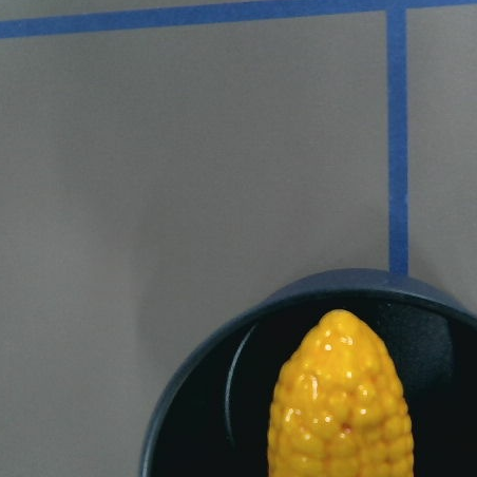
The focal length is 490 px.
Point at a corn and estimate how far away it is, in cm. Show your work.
Location: (340, 423)
Opposite edges: (273, 393), (402, 393)
Size in the image = 402 − 273 = 129 px
Actual size ≈ 4.3 cm
Distance from the camera = focal length × actual size ÷ size in the image = 490 × 4.3 ÷ 129 = 16.3 cm
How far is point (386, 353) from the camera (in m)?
0.168
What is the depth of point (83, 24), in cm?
27.0
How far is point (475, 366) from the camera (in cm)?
23.1
